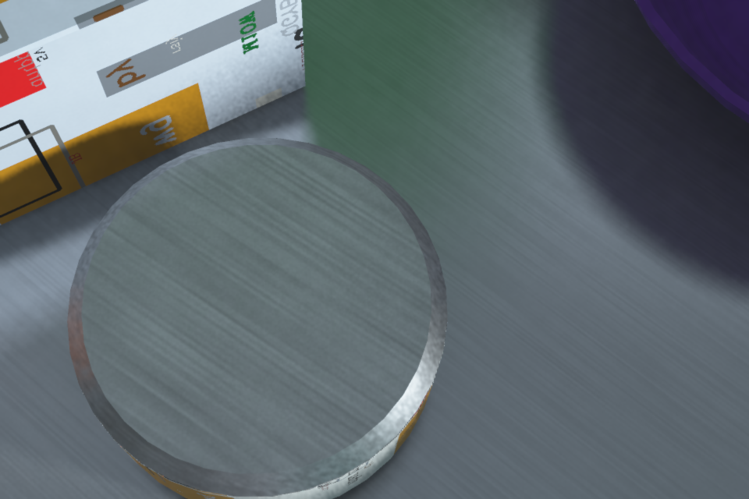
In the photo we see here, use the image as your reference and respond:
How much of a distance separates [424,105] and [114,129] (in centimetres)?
8.6

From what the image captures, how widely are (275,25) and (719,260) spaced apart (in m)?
0.132

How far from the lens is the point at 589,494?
0.804 feet

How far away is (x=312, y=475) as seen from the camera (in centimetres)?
21.2

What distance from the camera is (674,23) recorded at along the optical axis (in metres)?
0.278

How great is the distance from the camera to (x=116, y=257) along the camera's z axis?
0.742 ft

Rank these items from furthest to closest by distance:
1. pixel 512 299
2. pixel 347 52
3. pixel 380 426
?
pixel 347 52 → pixel 512 299 → pixel 380 426

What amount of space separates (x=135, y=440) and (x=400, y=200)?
8.0 cm

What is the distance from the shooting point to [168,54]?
23.9cm

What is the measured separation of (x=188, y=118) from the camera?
0.877 feet

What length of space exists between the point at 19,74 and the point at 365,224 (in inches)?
3.23

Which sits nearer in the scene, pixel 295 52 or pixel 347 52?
pixel 295 52

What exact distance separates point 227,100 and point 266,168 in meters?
0.042

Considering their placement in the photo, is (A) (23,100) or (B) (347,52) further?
(B) (347,52)

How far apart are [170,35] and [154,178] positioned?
0.033 metres

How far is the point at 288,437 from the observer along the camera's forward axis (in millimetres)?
213

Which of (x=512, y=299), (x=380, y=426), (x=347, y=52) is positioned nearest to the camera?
(x=380, y=426)

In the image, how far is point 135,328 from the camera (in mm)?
220

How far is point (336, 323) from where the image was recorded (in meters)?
0.222

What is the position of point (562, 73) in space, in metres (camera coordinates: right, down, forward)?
(0.054, -0.050, 0.290)

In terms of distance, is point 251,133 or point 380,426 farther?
point 251,133

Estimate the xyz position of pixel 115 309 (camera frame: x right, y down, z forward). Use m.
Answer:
(-0.057, 0.013, 0.222)

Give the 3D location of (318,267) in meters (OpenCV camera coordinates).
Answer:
(-0.013, 0.004, 0.227)
